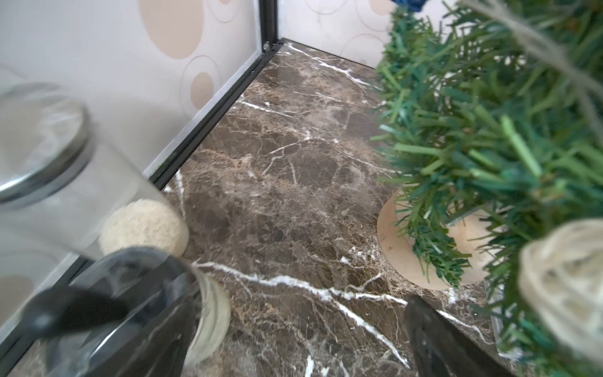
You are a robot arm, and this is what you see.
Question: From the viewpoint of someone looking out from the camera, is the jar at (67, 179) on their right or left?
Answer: Left.

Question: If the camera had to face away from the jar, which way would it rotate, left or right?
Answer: Right.

